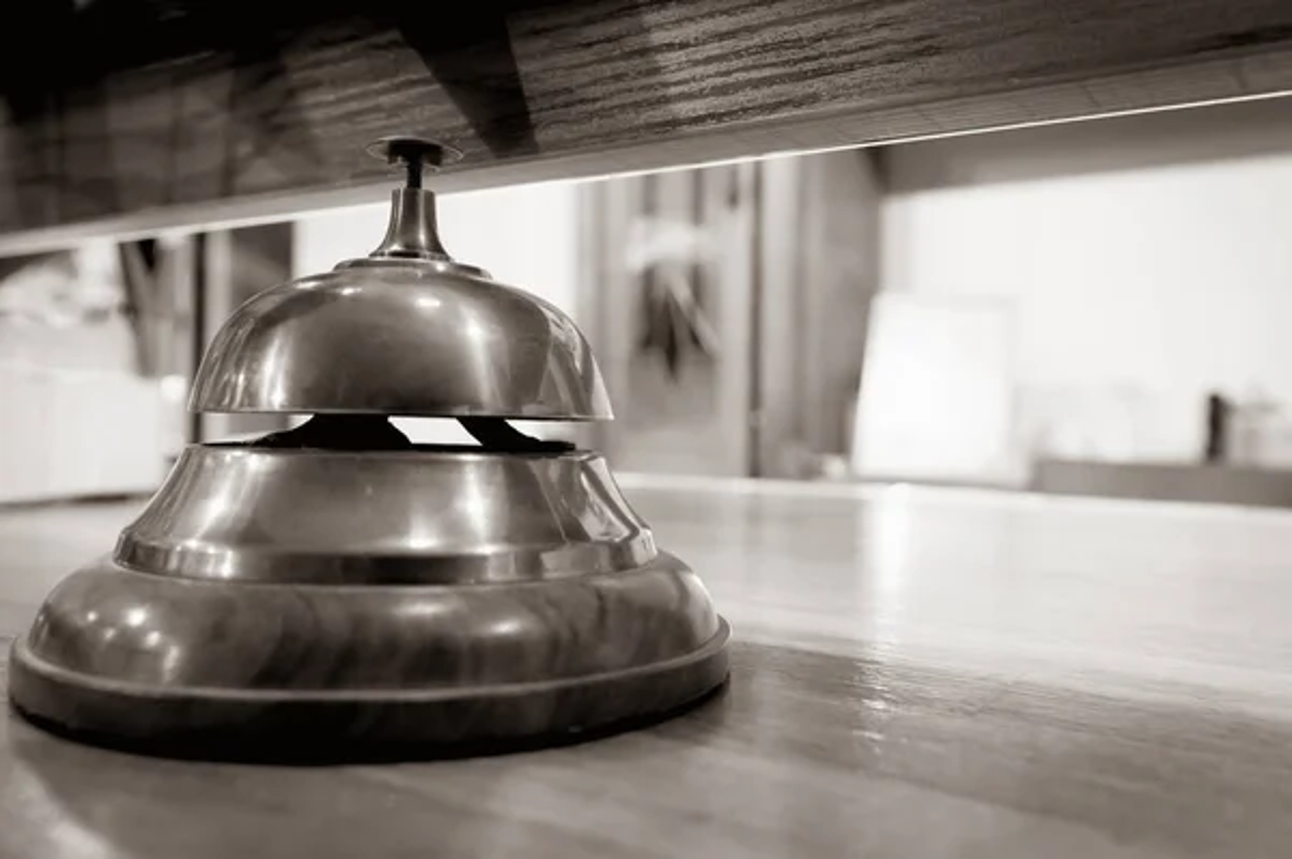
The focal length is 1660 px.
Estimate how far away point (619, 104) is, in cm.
26.8
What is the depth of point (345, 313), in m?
0.224
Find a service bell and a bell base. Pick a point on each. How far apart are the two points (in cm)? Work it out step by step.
Service bell: pixel (377, 539), depth ~ 21.2 cm
Bell base: pixel (358, 709), depth ~ 20.2 cm
Difference across the image ~ 2.0 cm
Depth difference = 21.2 - 20.2 = 1.0 cm
Distance = sqrt(difference across the image**2 + depth difference**2) = sqrt(2.0**2 + 1.0**2) = 2.2 cm
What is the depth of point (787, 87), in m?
0.251
